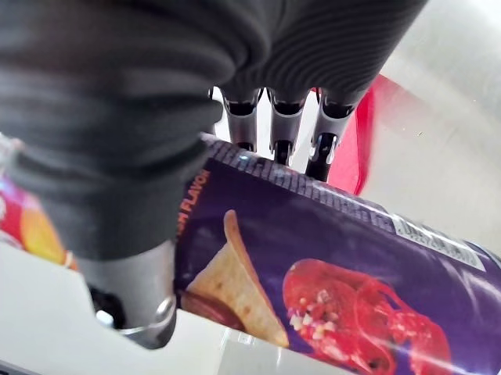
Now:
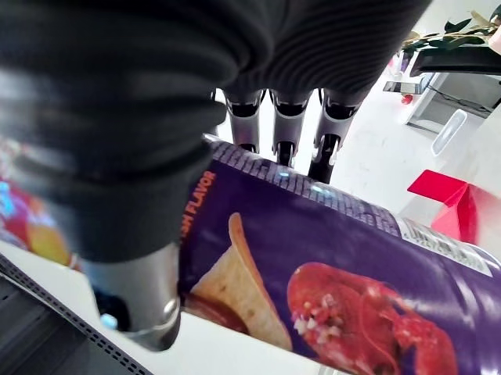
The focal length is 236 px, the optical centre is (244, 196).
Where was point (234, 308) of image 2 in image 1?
moved
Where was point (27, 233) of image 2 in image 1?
moved
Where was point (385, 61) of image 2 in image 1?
on the gripper
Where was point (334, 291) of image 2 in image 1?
moved
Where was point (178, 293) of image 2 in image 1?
on the gripper
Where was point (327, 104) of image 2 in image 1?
on the gripper
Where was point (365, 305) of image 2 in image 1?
moved
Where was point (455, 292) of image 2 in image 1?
moved
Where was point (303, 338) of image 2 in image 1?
moved
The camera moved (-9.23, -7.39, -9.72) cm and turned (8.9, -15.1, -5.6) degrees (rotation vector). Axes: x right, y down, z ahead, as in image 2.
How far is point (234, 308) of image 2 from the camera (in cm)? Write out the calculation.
Match in image 1: it moved, so can't triangulate
Estimated depth ≈ 8.0 cm
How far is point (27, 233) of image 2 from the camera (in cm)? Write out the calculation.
Match in image 1: it moved, so can't triangulate
Estimated depth ≈ 8.0 cm
